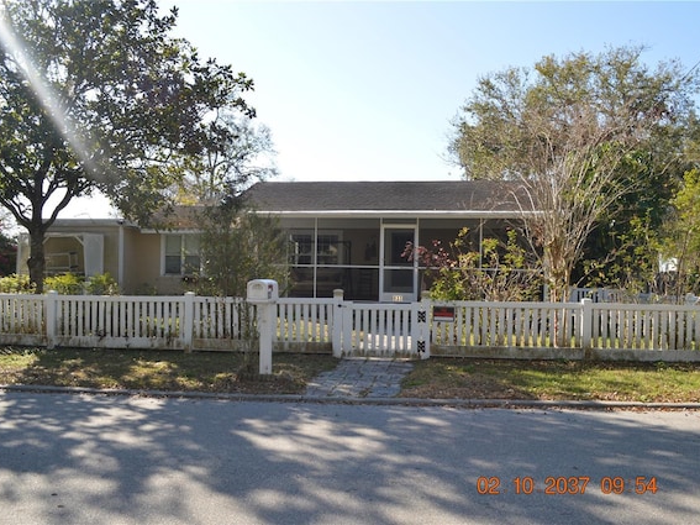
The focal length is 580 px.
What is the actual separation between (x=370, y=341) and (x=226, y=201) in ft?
14.2

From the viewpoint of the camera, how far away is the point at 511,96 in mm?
26958

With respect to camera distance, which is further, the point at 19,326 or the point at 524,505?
the point at 19,326

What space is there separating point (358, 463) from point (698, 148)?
2814 cm

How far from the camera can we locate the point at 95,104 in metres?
10.9

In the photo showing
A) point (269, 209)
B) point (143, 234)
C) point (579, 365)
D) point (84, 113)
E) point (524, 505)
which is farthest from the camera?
point (143, 234)

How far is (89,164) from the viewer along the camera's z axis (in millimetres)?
10992

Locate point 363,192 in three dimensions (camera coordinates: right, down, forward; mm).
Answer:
(426, -2221, 18280)

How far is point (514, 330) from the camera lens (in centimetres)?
969

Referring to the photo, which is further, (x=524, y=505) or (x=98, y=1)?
(x=98, y=1)

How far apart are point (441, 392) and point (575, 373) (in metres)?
2.37

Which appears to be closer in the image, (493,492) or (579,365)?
(493,492)

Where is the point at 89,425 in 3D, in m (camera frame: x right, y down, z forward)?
(-2.66, 1.66, 5.84)

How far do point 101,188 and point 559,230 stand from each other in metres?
9.04

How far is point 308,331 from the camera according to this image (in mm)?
9721

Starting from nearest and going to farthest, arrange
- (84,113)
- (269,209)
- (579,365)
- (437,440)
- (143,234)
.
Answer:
(437,440), (579,365), (84,113), (269,209), (143,234)

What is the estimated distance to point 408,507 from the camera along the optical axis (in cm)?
391

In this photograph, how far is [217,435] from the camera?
5.54 meters

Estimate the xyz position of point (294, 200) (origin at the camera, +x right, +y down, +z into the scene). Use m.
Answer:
(-1.69, -1.88, 17.58)

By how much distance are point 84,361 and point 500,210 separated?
436 inches

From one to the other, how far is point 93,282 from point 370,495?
14.6m

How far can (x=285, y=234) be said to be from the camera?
34.2ft

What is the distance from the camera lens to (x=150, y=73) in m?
11.1
